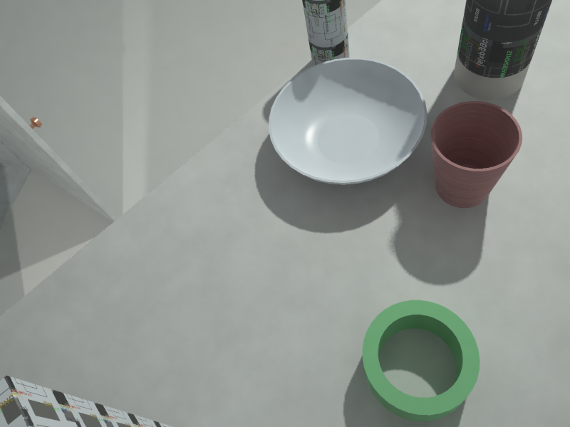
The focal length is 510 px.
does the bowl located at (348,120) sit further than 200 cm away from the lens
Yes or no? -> no
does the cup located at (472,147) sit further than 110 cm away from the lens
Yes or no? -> no
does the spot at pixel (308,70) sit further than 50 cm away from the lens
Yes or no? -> yes
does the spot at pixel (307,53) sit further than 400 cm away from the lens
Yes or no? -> no
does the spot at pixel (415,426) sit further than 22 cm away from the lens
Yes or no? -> yes
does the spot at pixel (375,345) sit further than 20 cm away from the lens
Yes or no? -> yes
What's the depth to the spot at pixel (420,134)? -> 58.4 cm
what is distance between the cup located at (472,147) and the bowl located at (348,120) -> 16.3 cm
